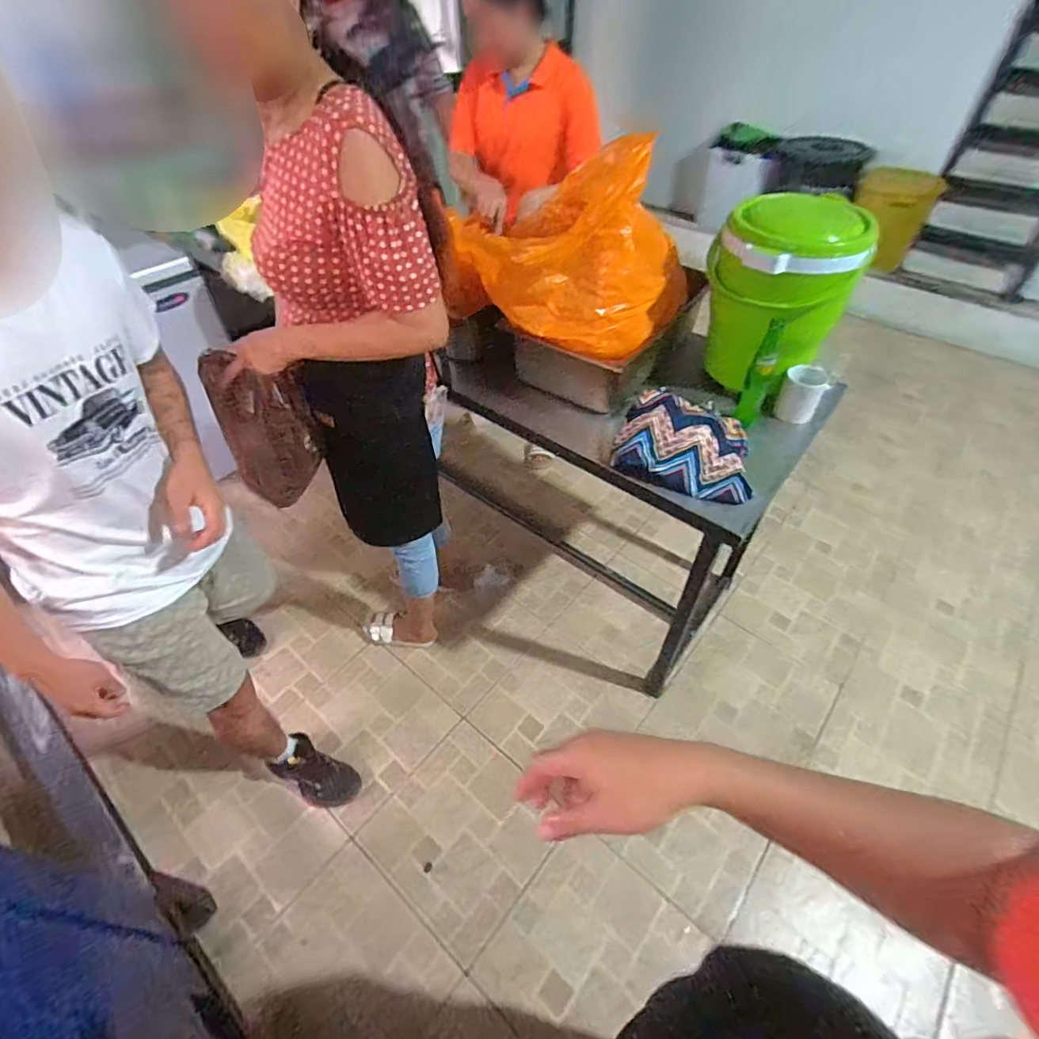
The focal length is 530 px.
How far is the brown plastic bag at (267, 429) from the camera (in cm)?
99.9
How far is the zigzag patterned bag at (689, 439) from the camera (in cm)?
107.0
